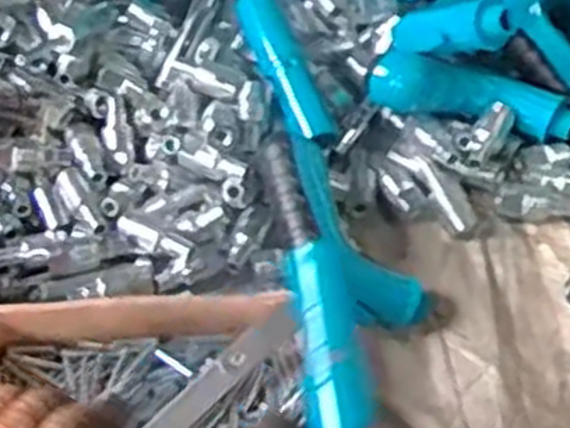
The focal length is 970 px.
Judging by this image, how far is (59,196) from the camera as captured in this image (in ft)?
2.054

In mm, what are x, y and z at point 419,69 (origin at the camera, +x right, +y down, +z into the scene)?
(86, -94, 660)

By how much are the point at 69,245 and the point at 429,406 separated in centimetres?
23.7

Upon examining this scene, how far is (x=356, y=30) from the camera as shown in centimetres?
72.2

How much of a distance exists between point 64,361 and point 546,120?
35.7cm

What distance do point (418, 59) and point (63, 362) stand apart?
0.304 metres

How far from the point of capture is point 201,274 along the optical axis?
61.2cm

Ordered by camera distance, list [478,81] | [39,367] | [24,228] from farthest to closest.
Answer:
[478,81], [24,228], [39,367]

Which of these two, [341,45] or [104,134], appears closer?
[104,134]

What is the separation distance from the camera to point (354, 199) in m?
0.659

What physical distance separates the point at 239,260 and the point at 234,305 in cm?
5.4

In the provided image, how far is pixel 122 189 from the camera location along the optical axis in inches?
24.81

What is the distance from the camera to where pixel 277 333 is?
1.843 ft

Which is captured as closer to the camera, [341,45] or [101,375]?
[101,375]

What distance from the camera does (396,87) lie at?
0.658 m

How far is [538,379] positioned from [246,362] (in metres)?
0.175

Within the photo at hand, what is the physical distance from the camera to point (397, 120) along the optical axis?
70.1 cm

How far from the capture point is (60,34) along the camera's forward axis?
0.641 meters

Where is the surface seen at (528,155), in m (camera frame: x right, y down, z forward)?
(0.161, -0.038, 0.683)

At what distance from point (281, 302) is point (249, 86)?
0.548 feet

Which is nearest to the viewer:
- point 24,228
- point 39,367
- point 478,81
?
point 39,367

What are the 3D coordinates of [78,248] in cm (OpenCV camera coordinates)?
(-12.9, 2.1, 59.7)

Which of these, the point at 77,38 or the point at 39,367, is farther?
the point at 77,38
